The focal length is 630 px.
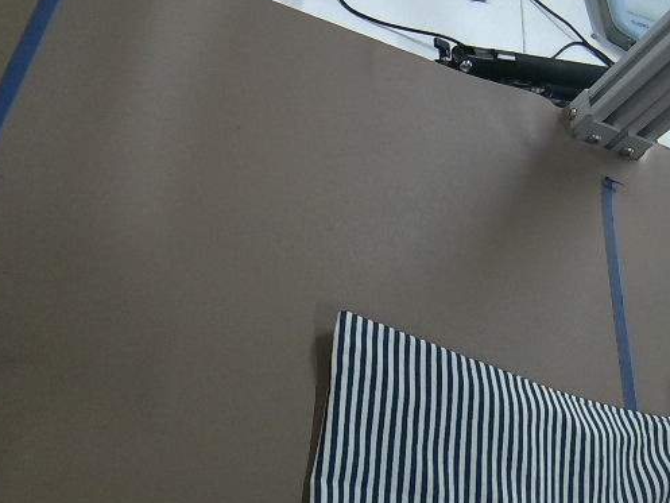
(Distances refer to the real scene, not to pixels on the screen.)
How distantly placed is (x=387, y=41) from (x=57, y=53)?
0.35m

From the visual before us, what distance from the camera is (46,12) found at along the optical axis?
37.5 cm

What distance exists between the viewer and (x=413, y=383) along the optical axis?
13.28 inches

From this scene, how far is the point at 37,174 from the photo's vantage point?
0.33 m

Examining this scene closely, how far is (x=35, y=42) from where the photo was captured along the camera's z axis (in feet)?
1.19

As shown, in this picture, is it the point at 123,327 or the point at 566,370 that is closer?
the point at 123,327

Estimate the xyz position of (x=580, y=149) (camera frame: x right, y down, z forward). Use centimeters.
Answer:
(19.1, -8.0, 48.3)

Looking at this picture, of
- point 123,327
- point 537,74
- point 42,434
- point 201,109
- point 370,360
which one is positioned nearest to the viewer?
point 42,434

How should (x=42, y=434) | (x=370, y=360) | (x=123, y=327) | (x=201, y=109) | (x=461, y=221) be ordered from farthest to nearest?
(x=461, y=221)
(x=201, y=109)
(x=370, y=360)
(x=123, y=327)
(x=42, y=434)

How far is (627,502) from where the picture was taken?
1.149 feet

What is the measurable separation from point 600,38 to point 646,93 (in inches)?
14.48

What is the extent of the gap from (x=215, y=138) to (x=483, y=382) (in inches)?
8.27

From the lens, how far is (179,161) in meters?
0.36

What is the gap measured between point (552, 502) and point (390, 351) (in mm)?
123

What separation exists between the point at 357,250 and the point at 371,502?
143 millimetres

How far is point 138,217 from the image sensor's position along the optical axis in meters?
0.34

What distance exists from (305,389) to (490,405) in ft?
0.35

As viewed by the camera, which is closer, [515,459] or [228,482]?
[228,482]

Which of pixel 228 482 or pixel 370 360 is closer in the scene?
pixel 228 482

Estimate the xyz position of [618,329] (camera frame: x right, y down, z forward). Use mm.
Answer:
(192, 53, 414)

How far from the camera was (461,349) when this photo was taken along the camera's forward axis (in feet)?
1.20

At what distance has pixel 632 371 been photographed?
1.318 feet

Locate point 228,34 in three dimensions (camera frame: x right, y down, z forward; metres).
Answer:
(-0.068, -0.139, 0.414)
